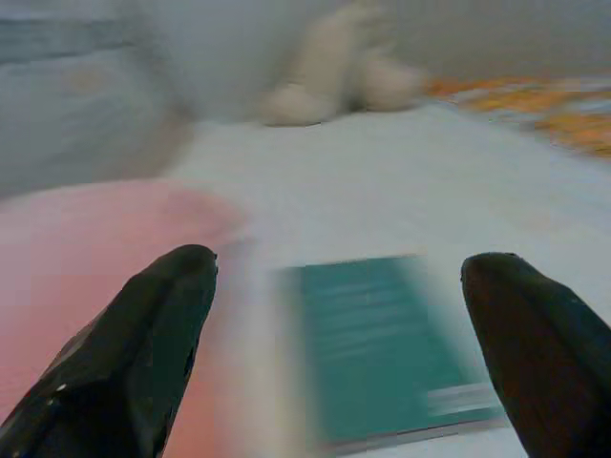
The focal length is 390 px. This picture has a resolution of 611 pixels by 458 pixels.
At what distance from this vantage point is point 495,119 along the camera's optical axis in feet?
3.069

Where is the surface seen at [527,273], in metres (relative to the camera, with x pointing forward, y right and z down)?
(0.082, 0.046, 0.009)

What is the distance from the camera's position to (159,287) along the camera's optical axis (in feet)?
0.241

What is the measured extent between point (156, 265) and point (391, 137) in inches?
33.95

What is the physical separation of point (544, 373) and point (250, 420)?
0.237 m

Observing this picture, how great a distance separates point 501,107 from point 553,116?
0.143 metres

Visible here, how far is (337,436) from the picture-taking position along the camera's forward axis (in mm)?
254

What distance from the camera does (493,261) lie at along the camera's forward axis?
0.091m

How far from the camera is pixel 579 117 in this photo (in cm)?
88.8

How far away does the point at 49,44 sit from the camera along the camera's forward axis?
0.564 meters

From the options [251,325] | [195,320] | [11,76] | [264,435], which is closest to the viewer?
[195,320]

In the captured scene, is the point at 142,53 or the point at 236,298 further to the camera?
the point at 142,53

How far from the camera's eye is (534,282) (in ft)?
0.255

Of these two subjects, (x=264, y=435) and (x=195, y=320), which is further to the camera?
(x=264, y=435)

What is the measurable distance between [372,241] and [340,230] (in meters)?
0.053

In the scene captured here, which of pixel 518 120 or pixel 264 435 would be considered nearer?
pixel 264 435

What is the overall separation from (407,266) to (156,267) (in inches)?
14.52

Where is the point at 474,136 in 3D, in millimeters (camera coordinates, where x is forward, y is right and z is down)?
(858, 367, -209)

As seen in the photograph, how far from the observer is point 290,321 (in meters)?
0.353

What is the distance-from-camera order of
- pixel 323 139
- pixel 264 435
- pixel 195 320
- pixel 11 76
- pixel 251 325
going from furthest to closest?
pixel 323 139 → pixel 11 76 → pixel 251 325 → pixel 264 435 → pixel 195 320

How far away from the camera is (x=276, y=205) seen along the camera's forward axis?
0.605 m

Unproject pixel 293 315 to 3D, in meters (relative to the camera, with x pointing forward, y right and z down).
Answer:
(0.360, -0.014, 0.079)

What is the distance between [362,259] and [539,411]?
1.231 ft
